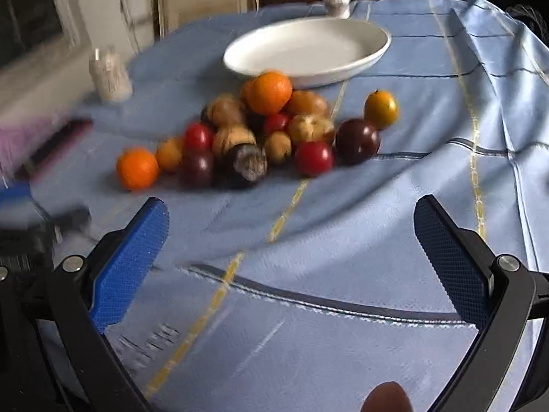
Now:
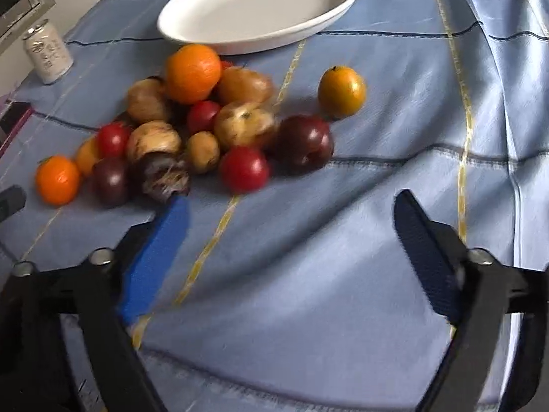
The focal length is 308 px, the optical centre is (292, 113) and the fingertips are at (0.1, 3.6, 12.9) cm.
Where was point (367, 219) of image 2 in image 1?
[408, 186]
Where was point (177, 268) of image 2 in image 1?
[263, 223]
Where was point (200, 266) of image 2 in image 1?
[282, 222]
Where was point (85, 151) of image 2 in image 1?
[169, 146]
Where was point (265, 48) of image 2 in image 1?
[316, 85]
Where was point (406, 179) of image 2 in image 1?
[433, 161]
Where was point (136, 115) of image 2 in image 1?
[217, 121]
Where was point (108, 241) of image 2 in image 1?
[199, 210]
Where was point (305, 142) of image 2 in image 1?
[360, 135]
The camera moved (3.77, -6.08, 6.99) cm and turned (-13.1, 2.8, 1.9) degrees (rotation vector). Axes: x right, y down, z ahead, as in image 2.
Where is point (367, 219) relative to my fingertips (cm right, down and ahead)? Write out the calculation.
Same point in image 1: (408, 186)
Lens distortion: small
Without the rotation = (408, 186) rotated by (13.1, -2.8, -1.9) degrees = (389, 110)
Disparity in y = 110 − 219 = -109 px
Pixels from centre = 110 − 113 = -3 px
Depth = (focal length × move down − pixels from centre × move ahead) ÷ disparity = (308 × (-6.08) − (-3) × 6.99) ÷ (-109) = (-1872.64 − (-20.97)) ÷ (-109) = -1851.67 ÷ (-109) = 17.0 cm
Right of the camera ≈ 4.4 cm
Down from the camera ≈ 6.3 cm
From the fingertips = (right, down, depth) − fingertips = (4.4, 6.3, 17.0) − (0.1, 3.6, 12.9) = (4.3, 2.7, 4.1) cm
Between the fingers? no
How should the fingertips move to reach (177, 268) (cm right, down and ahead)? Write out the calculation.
Same point in image 1: (263, 223)
Lens distortion: too large to triangulate
Depth ≈ 16.1 cm
Right of the camera ≈ -7.0 cm
Down from the camera ≈ 9.4 cm
From the fingertips = (right, down, depth) − fingertips = (-7.0, 9.4, 16.1) − (0.1, 3.6, 12.9) = (-7.1, 5.8, 3.2) cm
Between the fingers? no
